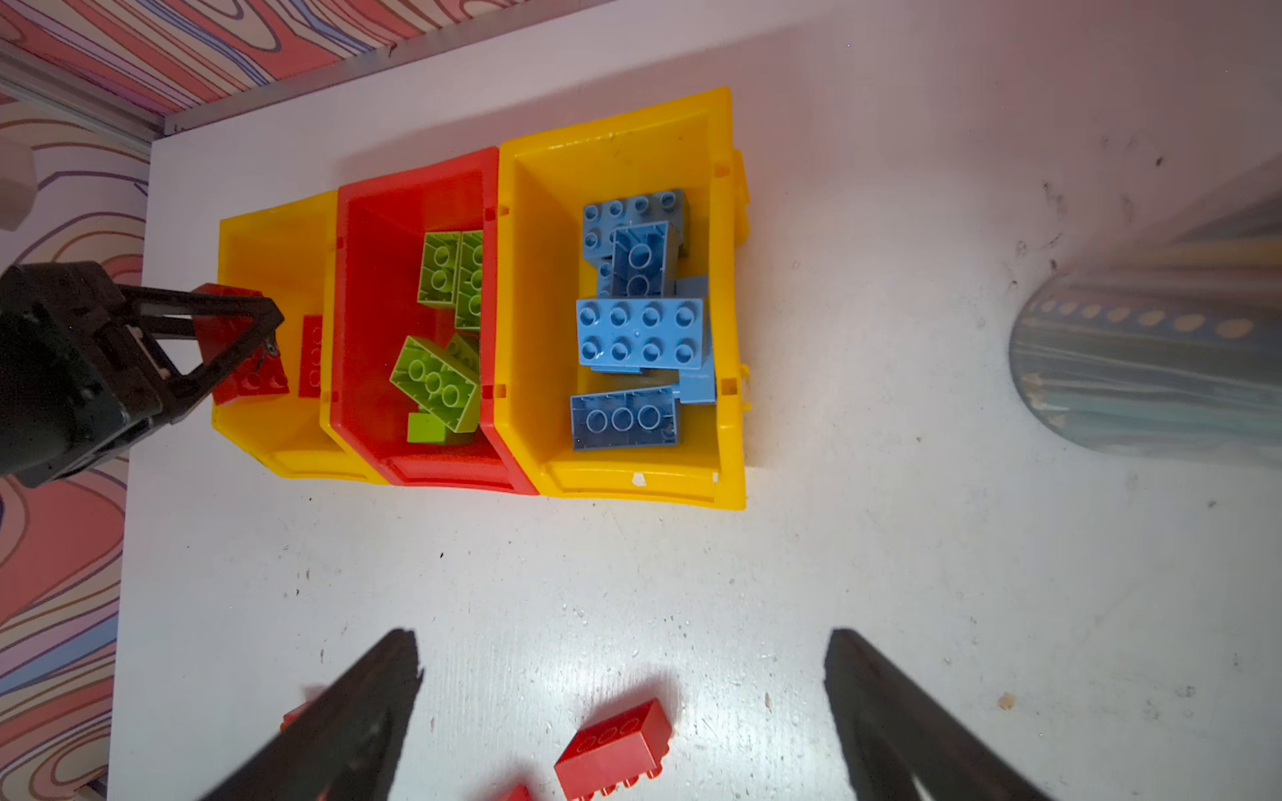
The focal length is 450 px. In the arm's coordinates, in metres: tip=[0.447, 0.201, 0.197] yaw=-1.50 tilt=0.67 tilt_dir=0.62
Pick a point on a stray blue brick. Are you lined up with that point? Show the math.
Stray blue brick: at (629, 418)
Where the gripper would land if lowered vertically: (728, 517)
Error right in the picture ~ -0.052 m
Error up in the picture ~ 0.055 m
Picture right, in the arm's axes = (cos(yaw), sin(yaw)) = (cos(-1.50), sin(-1.50)) = (0.071, -0.997)
Picture up, in the arm's axes = (-sin(yaw), cos(yaw)) = (0.997, 0.071)
Move = error right * picture right + error up * picture up = -0.052 * (0.071, -0.997) + 0.055 * (0.997, 0.071) = (0.051, 0.056) m
Goal = tip + move = (0.447, 0.201) + (0.051, 0.056) = (0.498, 0.257) m
Distance to move = sqrt(0.051**2 + 0.056**2) = 0.076 m
Lined up (within 0.02 m)? 0.076 >= 0.02, so no
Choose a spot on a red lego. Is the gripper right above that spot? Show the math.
Red lego: at (616, 749)
Where the gripper would land if lowered vertically: (728, 517)
Error right in the picture ~ -0.059 m
Error up in the picture ~ -0.117 m
Picture right, in the arm's axes = (cos(yaw), sin(yaw)) = (cos(-1.50), sin(-1.50)) = (0.071, -0.997)
Picture up, in the arm's axes = (-sin(yaw), cos(yaw)) = (0.997, 0.071)
Move = error right * picture right + error up * picture up = -0.059 * (0.071, -0.997) + (-0.117) * (0.997, 0.071) = (-0.121, 0.051) m
Goal = tip + move = (0.447, 0.201) + (-0.121, 0.051) = (0.326, 0.252) m
Distance to move = sqrt((-0.121)**2 + 0.051**2) = 0.131 m
Lined up (within 0.02 m)? 0.131 >= 0.02, so no
